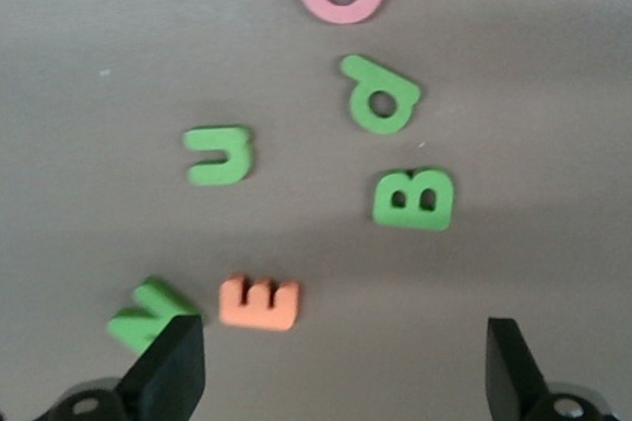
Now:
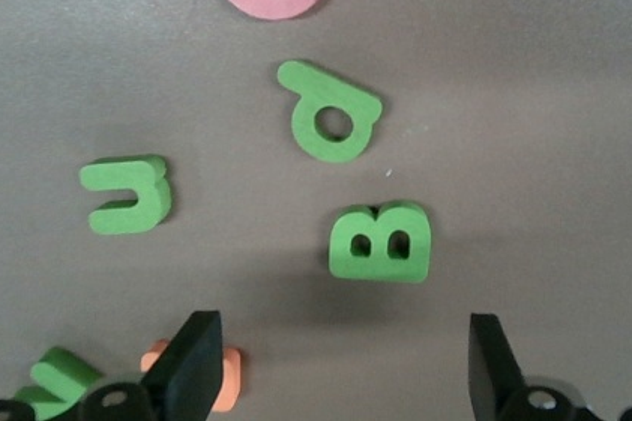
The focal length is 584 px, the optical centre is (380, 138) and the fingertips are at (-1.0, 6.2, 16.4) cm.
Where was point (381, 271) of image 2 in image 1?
[413, 220]
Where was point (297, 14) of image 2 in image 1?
[359, 20]
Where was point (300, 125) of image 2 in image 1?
[357, 104]
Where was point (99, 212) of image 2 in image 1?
[197, 167]
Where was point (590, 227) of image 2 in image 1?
[583, 197]
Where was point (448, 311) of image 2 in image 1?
[464, 255]
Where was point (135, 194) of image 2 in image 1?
[225, 154]
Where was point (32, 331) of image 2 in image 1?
[135, 262]
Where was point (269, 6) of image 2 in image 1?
[337, 13]
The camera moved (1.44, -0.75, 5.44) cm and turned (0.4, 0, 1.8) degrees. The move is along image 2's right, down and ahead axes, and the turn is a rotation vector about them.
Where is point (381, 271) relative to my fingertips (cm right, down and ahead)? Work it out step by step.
Same point in image 1: (413, 220)
Lens distortion: small
Corrected for the turn = (413, 220) rotated by (-0.4, 0, -1.8) degrees = (416, 223)
Shift in y = 223 - 271 = -48 px
Pixels from centre = 223 - 138 = 85 px
Depth = (focal length · move down - pixels from centre · move ahead) / shift = (584 · (-0.75) - 85 · 5.44) / (-48) = (-438 - 462.4) / (-48) = -900.4 / (-48) = 18.8 cm
Right of the camera = (x - centre x) · depth / focal length = (381 - 380) · 18.8 / 584 = 0.0 cm
Down from the camera = (y - centre y) · depth / focal length = (271 - 138) · 18.8 / 584 = 4.3 cm
Offset = (right, down, depth) - fingertips = (0.0, 4.3, 18.8) - (-1.0, 6.2, 16.4) = (1.0, -1.9, 2.4) cm
Between the fingers? no
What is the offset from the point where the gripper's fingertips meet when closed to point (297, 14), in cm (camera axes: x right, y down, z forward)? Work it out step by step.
Same point in image 1: (359, 20)
Lens distortion: small
Corrected for the turn = (359, 20) rotated by (-0.4, 0, -1.8) degrees = (355, 25)
Shift in x = 355 - 297 = 58 px
Pixels from centre = 355 - 380 = -25 px
Depth = (focal length · move right - pixels from centre · move ahead) / shift = (584 · 1.44 - (-25) · 5.44) / 58 = (840.96 - (-136)) / 58 = 976.96 / 58 = 16.8 cm
Right of the camera = (x - centre x) · depth / focal length = (297 - 380) · 16.8 / 584 = -2.4 cm
Down from the camera = (y - centre y) · depth / focal length = (14 - 138) · 16.8 / 584 = -3.6 cm
Offset = (right, down, depth) - fingertips = (-2.4, -3.6, 16.8) - (-1.0, 6.2, 16.4) = (-1.4, -9.8, 0.4) cm
Between the fingers? no
